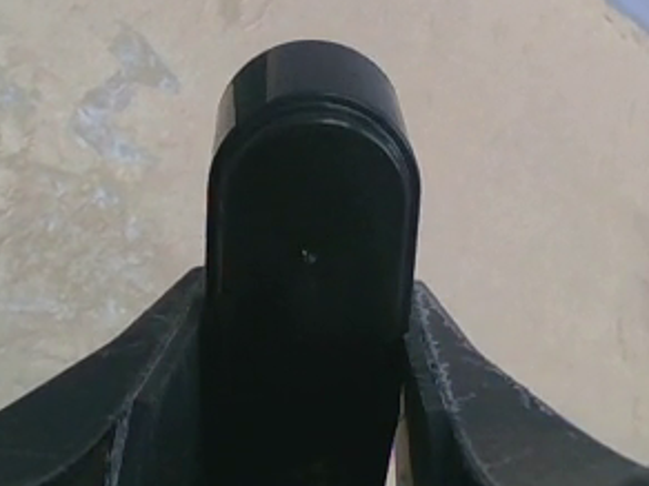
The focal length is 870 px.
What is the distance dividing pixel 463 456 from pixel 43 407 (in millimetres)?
44

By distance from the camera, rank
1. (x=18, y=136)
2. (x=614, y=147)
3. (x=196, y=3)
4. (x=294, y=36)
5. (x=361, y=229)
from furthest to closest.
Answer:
(x=614, y=147)
(x=294, y=36)
(x=196, y=3)
(x=18, y=136)
(x=361, y=229)

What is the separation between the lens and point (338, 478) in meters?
0.13

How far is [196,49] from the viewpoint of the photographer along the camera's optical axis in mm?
349

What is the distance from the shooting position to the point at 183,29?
0.35 metres

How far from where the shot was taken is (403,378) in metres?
0.12

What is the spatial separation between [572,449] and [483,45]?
42.7 cm

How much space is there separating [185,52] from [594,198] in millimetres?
273

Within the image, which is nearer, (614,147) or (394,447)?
(394,447)

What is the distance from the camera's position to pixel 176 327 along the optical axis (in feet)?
0.40

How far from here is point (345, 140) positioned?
0.354ft

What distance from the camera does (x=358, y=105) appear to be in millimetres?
109

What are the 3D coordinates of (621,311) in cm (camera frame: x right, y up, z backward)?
(16.7, -3.8, -48.6)

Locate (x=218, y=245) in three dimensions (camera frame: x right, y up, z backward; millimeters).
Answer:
(-14, 0, -113)

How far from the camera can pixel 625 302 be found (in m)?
0.49

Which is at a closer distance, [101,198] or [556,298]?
[101,198]

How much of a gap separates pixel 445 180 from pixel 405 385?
0.31 metres

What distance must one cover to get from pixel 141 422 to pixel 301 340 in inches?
1.21

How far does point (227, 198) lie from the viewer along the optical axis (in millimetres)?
110

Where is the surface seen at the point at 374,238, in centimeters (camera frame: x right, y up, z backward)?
(0.7, 0.1, -11.3)

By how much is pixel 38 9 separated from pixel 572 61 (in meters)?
0.35

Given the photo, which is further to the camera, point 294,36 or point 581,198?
point 581,198

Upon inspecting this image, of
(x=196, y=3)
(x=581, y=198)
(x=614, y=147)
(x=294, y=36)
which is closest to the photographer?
(x=196, y=3)
